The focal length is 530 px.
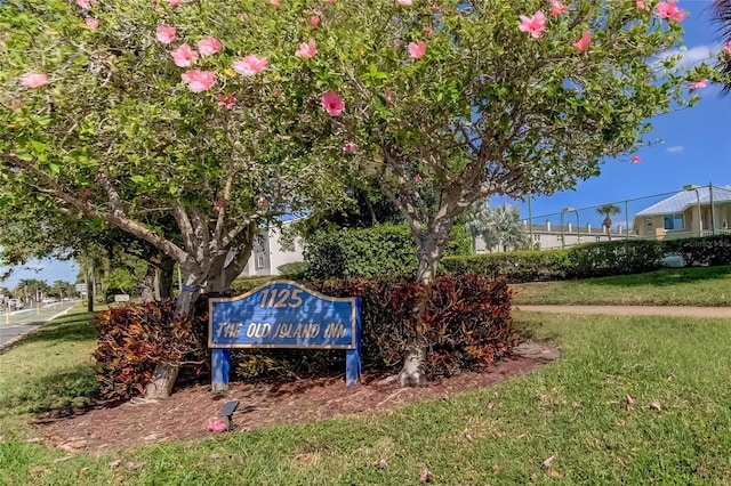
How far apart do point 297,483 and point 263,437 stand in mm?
881

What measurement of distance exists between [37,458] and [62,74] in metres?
3.21

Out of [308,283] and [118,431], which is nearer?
[118,431]

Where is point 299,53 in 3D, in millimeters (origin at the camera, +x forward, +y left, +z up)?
(3801, 473, 1370)

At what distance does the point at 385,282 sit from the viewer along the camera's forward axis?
6.09 metres

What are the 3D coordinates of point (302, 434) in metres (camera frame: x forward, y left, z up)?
(4.34, 0.52, -1.57)

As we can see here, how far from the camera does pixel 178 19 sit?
179 inches

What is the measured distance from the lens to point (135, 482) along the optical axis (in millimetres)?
3793

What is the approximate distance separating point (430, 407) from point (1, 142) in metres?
4.11

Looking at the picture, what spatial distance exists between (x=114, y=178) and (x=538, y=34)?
4.77m

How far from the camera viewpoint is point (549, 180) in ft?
21.7

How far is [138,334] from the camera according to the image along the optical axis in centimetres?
603

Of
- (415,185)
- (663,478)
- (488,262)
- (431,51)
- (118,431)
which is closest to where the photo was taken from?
(663,478)

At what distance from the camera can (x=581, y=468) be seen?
3.36m

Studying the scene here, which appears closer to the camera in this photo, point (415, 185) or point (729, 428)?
point (729, 428)

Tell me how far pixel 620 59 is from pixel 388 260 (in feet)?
41.3

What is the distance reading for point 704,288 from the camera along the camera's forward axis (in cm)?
1012

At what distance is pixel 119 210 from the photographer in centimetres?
561

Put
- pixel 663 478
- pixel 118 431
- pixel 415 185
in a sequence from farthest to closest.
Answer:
pixel 415 185 > pixel 118 431 > pixel 663 478

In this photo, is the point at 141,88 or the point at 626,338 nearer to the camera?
the point at 141,88

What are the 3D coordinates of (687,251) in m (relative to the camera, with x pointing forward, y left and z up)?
(14.33, -8.73, -0.23)

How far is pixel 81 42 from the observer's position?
4488 millimetres

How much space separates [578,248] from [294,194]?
10.7 m
